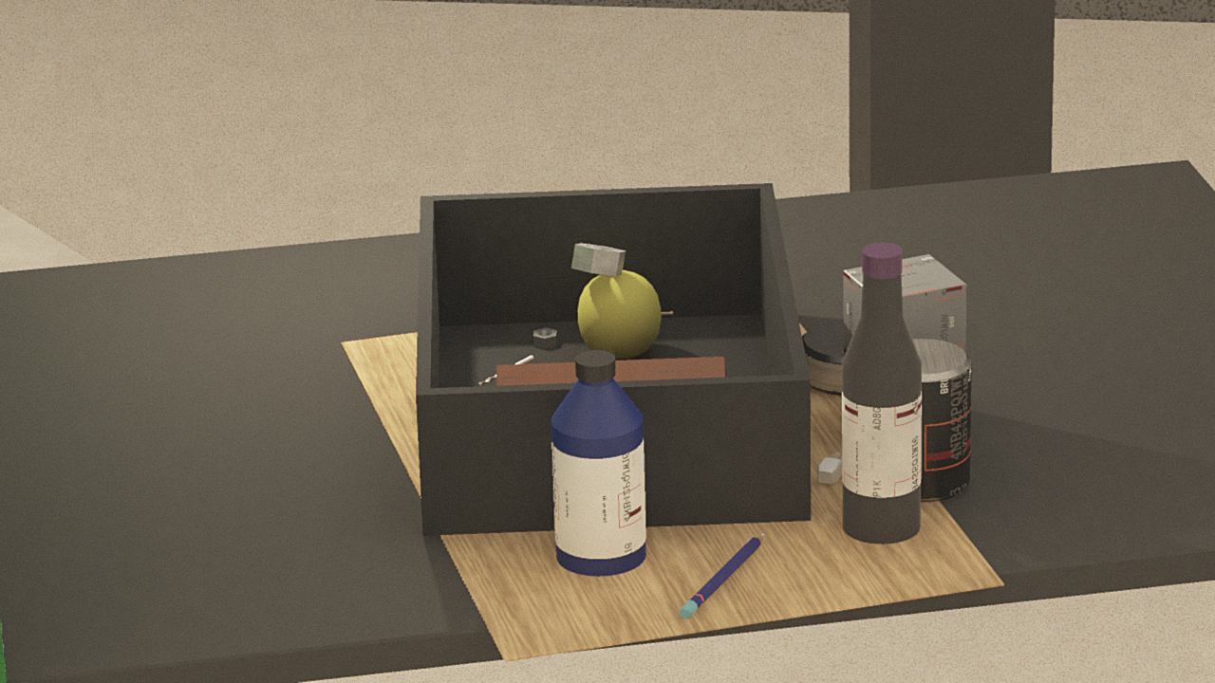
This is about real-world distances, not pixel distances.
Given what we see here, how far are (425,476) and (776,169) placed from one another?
2.91 m

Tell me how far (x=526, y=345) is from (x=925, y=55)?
47.72 inches

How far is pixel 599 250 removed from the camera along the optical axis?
3.27 metres

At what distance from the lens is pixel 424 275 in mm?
3209

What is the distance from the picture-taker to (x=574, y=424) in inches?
115.73

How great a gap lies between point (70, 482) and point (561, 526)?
431 mm

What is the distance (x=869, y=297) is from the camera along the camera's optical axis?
2952 mm

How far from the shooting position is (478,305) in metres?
3.40

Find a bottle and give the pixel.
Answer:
[881,410]

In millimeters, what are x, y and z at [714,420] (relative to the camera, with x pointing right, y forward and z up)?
(81, 3018, -60)

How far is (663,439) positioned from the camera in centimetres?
302.3

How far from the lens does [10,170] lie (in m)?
5.97

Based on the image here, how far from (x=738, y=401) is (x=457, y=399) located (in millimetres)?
215

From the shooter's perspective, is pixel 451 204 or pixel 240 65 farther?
pixel 240 65

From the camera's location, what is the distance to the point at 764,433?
3.02m

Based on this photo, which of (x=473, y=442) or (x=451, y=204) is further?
(x=451, y=204)

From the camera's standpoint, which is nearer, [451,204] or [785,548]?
[785,548]

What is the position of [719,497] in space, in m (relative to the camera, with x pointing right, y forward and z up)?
(0.086, 3.045, -0.120)
